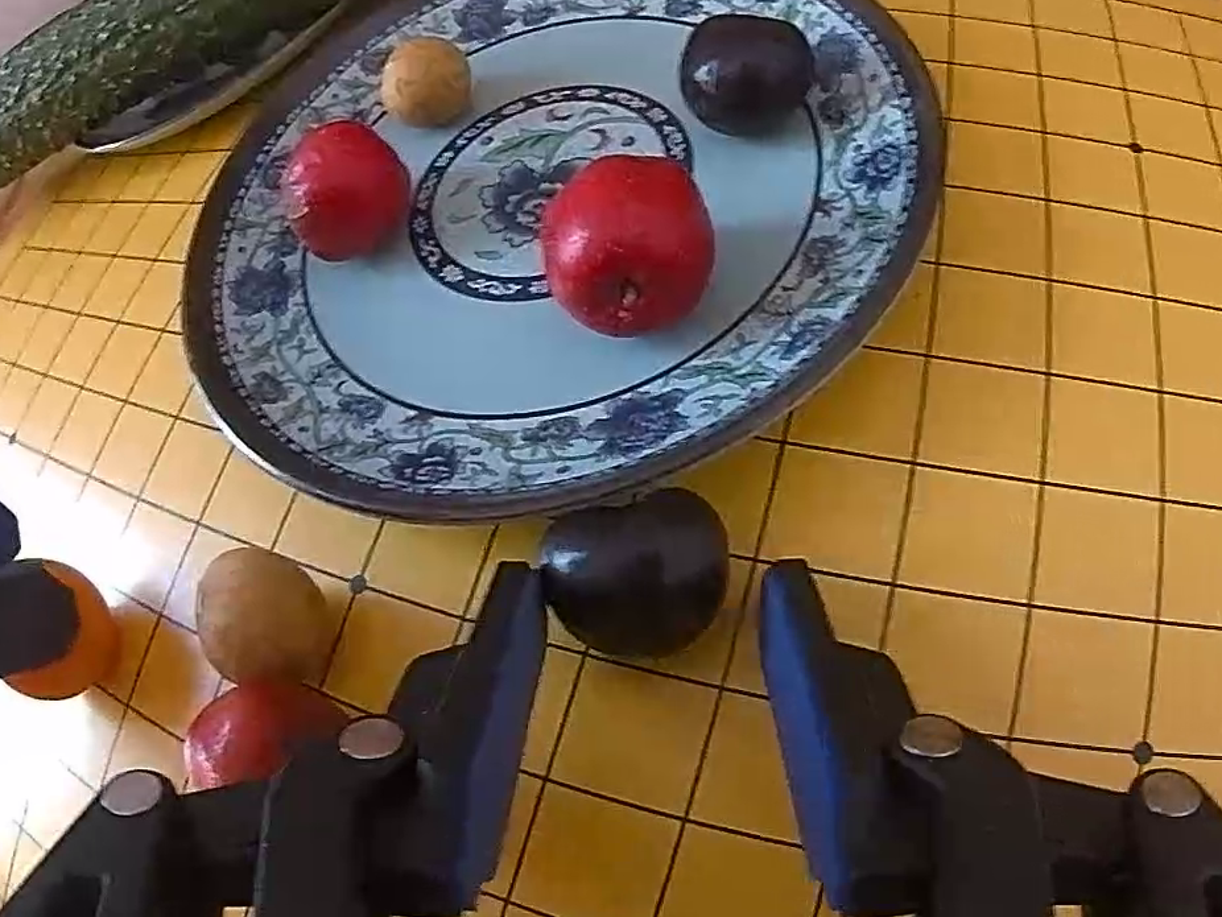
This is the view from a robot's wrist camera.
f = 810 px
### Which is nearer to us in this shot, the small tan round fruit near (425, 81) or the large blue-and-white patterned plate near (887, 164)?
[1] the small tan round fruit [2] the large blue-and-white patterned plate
[2] the large blue-and-white patterned plate

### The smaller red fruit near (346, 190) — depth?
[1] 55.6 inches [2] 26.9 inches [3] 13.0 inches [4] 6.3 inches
[4] 6.3 inches

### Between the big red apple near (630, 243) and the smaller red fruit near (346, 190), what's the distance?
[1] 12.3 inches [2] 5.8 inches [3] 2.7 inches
[3] 2.7 inches

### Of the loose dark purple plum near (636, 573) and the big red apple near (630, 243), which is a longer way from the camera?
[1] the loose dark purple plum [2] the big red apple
[2] the big red apple

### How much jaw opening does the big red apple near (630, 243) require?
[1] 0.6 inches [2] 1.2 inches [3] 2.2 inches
[2] 1.2 inches

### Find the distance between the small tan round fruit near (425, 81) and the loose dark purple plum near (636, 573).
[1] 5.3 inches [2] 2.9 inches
[1] 5.3 inches

